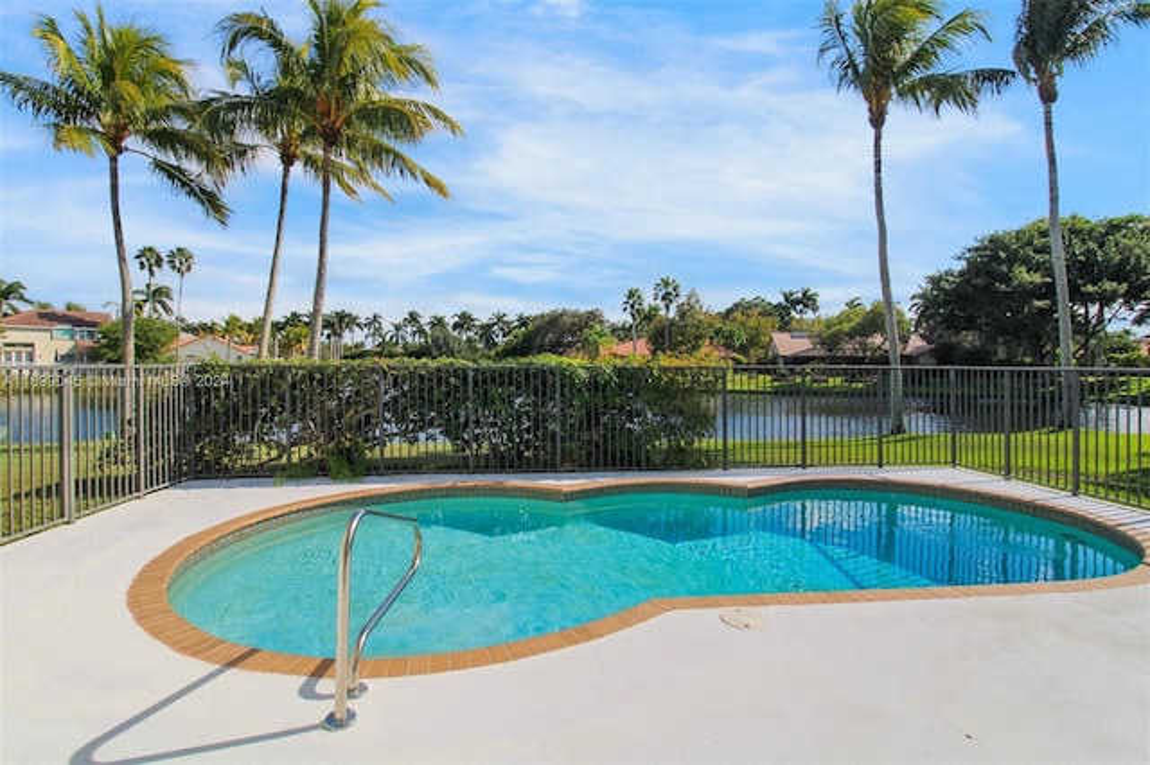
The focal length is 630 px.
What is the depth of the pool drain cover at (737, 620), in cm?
416.8
